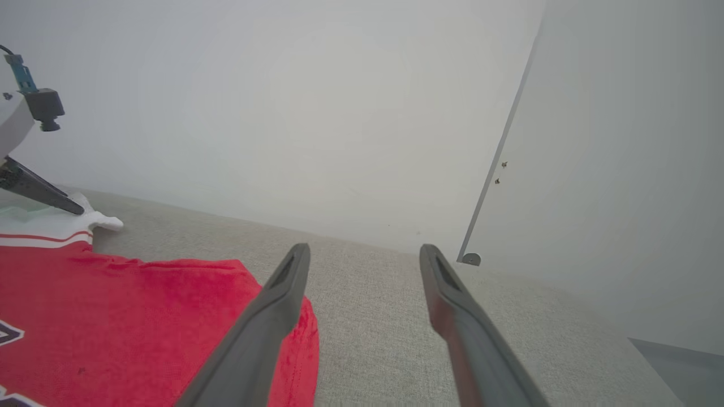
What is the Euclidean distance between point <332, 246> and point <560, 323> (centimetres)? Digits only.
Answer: 29.2
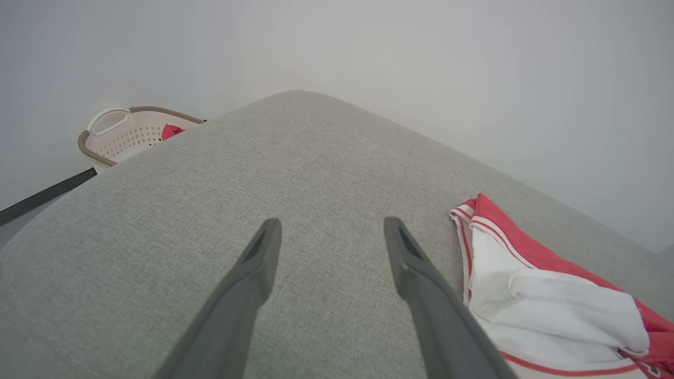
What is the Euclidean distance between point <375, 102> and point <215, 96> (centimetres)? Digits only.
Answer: 54.0
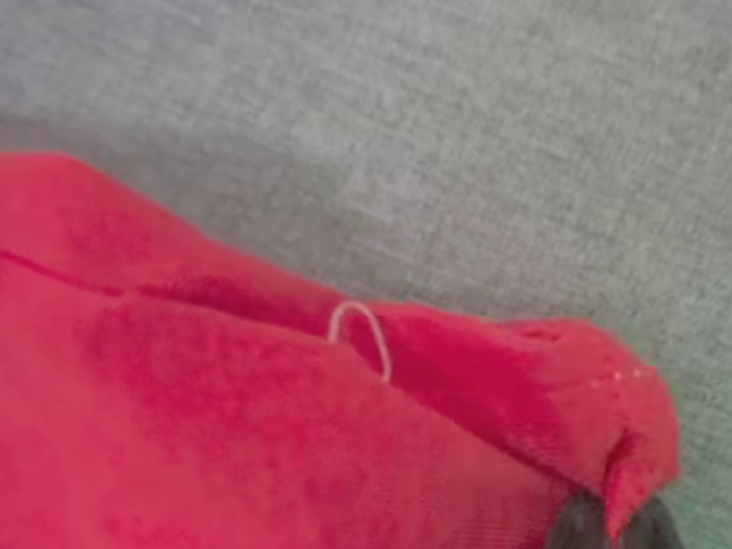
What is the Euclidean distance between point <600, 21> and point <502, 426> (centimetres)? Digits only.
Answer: 6.7
